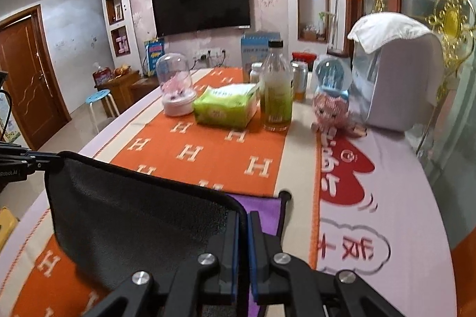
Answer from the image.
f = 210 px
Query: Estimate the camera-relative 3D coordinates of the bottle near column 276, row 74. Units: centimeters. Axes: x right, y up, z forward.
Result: [6.9, 17.6, 39.7]
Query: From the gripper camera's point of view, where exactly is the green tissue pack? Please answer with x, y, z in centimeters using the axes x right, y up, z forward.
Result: [-2.6, 12.7, 46.4]
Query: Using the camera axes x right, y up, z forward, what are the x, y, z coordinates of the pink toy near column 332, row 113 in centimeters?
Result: [19.8, 10.6, 42.7]
